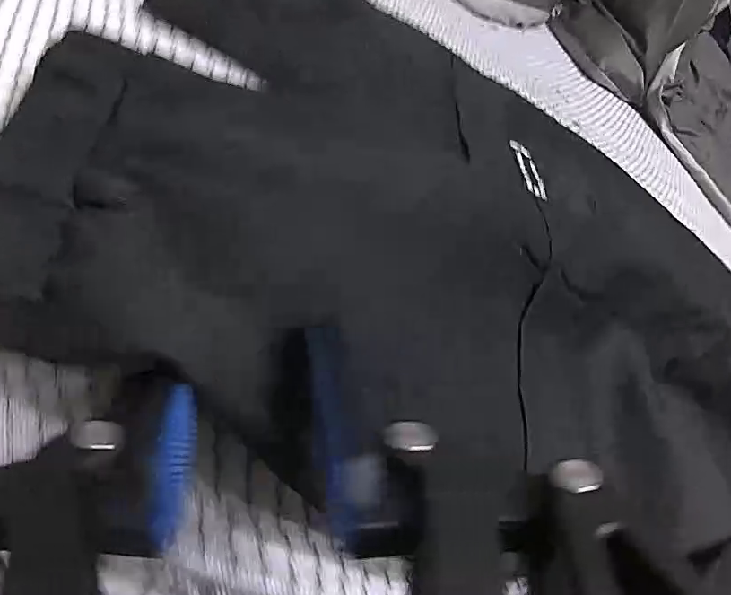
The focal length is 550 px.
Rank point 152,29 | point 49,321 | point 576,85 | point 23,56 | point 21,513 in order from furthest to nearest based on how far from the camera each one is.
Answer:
point 576,85, point 152,29, point 23,56, point 49,321, point 21,513

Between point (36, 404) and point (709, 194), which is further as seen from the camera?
point (709, 194)

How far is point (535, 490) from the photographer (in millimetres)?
79

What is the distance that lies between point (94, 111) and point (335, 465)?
0.497 ft

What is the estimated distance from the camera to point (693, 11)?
2.370ft

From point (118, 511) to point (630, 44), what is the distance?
3.150ft

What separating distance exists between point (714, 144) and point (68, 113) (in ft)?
3.37

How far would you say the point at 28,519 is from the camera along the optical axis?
0.188ft

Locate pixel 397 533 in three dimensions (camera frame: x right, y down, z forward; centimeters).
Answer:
(0.6, 3.4, 7.4)

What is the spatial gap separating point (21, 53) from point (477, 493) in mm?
233

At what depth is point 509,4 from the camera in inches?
25.45

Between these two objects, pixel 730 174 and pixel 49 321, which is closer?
pixel 49 321

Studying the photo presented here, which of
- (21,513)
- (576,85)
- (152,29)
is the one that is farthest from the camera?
(576,85)

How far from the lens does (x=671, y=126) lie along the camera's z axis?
797 millimetres

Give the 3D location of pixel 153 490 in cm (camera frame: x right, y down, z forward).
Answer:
(-2.8, 2.8, 7.1)

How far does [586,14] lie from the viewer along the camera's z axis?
2.446 feet

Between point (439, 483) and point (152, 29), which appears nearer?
point (439, 483)

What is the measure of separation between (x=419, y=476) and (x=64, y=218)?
0.403ft

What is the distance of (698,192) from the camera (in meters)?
0.79

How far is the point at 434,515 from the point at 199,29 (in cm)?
27.7

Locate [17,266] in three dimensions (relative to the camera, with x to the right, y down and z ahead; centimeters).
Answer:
(-9.2, -0.5, 12.6)

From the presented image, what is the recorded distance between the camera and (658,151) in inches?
29.97

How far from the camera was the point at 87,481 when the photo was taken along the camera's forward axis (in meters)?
0.07
